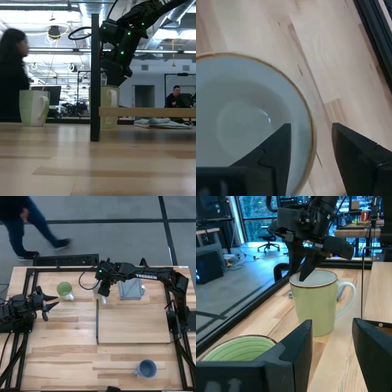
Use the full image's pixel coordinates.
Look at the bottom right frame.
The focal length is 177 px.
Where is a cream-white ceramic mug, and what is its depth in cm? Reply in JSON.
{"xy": [315, 302], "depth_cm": 32.4}
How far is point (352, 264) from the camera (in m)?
0.76
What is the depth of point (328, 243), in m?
0.32
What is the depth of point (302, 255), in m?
0.38
